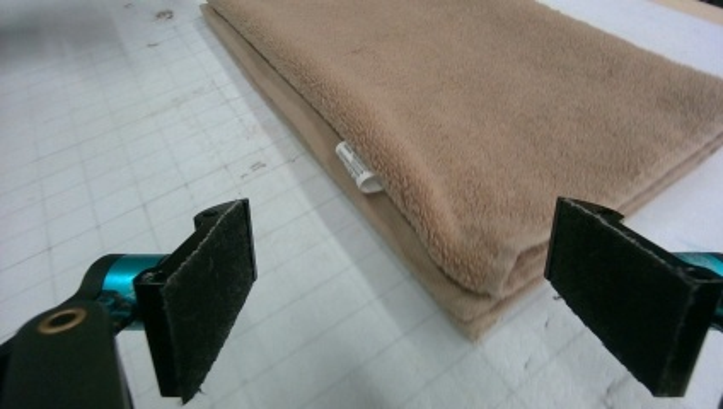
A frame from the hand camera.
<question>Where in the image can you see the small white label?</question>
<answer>(357, 167)</answer>
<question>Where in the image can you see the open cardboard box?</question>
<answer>I'd need a view that shows the open cardboard box, and this one doesn't.</answer>
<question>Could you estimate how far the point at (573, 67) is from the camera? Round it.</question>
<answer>~21 cm</answer>
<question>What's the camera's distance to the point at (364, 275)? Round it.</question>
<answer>~16 cm</answer>
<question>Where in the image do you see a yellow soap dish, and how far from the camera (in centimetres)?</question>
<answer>I don't see any yellow soap dish in this image.</answer>
